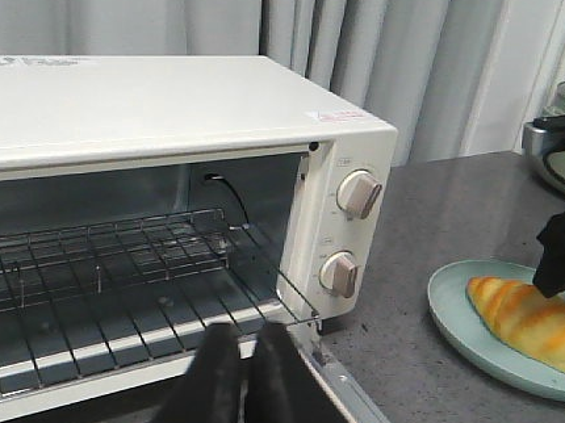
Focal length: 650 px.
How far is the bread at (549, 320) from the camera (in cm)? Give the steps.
Physical size ≈ 6.3 cm
Opposite edges: (532, 358), (560, 298)
Size in pixels = √((560 - 532)² + (358 - 298)²) = 66 px
Distance = focal length × physical size / size in pixels = 650 × 6.3 / 66 = 62.0 cm
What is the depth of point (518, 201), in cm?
90.6
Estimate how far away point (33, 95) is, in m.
0.453
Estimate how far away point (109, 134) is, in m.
0.404
